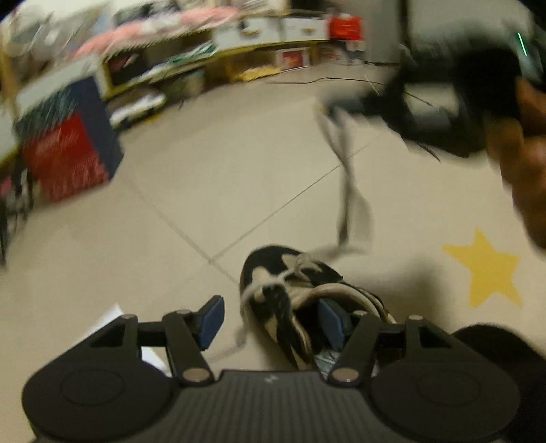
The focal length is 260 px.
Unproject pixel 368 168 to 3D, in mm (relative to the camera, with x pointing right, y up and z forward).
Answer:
(195, 144, 470)

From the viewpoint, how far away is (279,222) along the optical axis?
0.38 metres

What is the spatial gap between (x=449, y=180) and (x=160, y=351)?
583 mm

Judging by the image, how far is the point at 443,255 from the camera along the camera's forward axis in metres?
0.30

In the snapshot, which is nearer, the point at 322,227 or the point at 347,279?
the point at 347,279

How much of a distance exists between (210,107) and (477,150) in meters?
0.96

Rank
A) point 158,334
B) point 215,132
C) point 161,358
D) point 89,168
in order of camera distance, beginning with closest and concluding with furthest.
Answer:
point 158,334 → point 161,358 → point 89,168 → point 215,132

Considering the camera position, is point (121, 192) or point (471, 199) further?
point (121, 192)

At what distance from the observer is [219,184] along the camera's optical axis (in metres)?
0.47

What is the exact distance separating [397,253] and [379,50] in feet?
6.82

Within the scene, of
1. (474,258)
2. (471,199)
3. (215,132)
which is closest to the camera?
(474,258)

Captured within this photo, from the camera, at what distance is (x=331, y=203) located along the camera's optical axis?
40.1 cm

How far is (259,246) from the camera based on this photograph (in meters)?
0.35

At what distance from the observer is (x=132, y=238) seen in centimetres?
39.5

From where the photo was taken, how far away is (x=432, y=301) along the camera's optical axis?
25.9 centimetres

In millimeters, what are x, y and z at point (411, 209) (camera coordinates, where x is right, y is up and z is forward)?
(231, 51, 374)

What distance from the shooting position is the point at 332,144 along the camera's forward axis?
55.0cm

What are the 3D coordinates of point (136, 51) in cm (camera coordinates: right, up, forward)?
(-54.3, 76.5, 70.9)

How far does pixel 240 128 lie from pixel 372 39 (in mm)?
1712

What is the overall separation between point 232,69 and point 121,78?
63.6 centimetres

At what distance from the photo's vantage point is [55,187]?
0.50 metres

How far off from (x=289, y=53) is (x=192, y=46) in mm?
714
